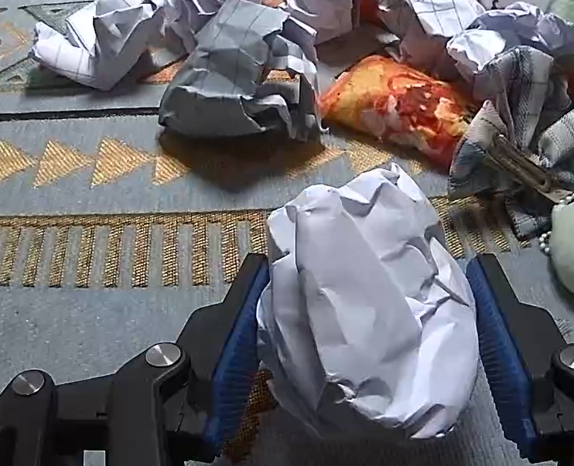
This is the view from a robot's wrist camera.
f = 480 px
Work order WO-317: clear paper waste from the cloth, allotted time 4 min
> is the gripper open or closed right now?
It's open, with one jaw on each side of the white paper.
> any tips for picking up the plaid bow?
grip gently, don't snag the fabric
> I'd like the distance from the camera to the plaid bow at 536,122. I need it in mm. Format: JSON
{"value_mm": 168}
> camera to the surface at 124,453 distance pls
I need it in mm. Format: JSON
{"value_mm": 64}
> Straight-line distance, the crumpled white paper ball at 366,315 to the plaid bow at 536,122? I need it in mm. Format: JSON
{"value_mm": 133}
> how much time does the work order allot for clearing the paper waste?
4 min
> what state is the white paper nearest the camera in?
crumpled into a ball
